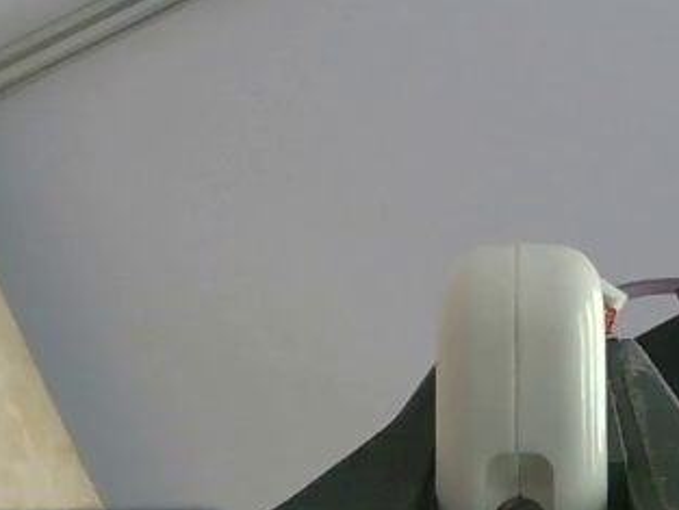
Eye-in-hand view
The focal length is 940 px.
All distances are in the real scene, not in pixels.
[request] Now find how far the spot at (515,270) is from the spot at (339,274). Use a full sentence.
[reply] The real-world distance between the spot at (339,274) and the spot at (515,270) is approximately 796 millimeters.
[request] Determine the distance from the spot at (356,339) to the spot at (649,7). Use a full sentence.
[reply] A straight line from the spot at (356,339) to the spot at (649,7) would be 420 millimeters long.
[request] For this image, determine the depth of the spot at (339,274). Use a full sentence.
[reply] The z-distance from the camera to the spot at (339,274) is 887 millimeters.
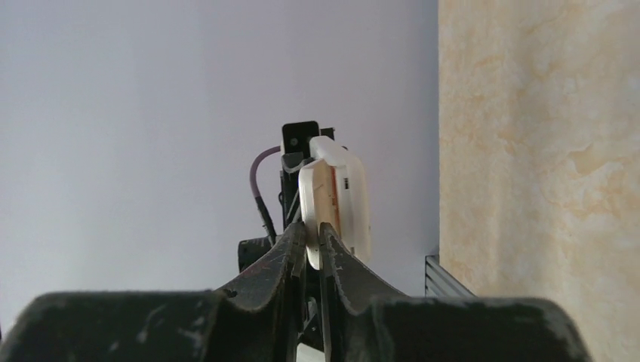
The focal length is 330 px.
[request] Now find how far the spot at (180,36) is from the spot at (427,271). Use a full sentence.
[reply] The real-world distance between the spot at (427,271) and the spot at (180,36) is approximately 710 millimeters.
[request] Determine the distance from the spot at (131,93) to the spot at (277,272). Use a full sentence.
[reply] A straight line from the spot at (131,93) to the spot at (277,272) would be 678 millimeters long.
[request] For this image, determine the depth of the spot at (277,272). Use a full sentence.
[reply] The z-distance from the camera to the spot at (277,272) is 87 millimeters.
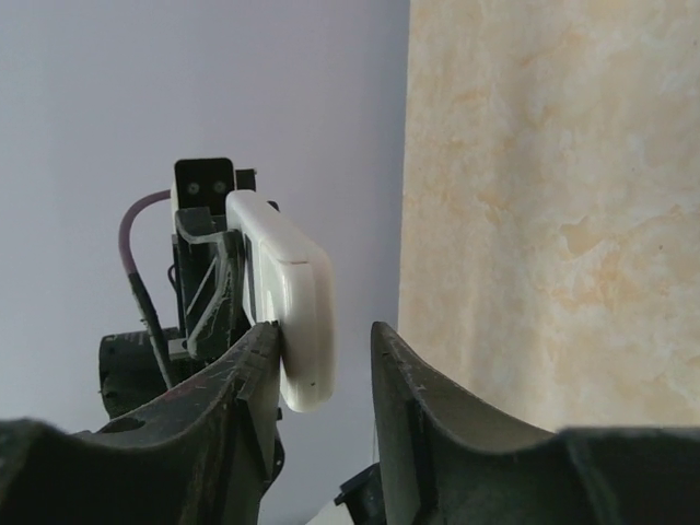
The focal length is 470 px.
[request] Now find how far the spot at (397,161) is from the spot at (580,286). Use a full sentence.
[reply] The real-world distance between the spot at (580,286) and the spot at (397,161) is approximately 404 millimeters.
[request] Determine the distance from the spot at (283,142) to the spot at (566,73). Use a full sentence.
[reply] A straight line from the spot at (283,142) to the spot at (566,73) would be 390 millimeters long.
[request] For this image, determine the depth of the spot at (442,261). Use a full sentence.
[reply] The z-distance from the camera to the spot at (442,261) is 574 millimeters.
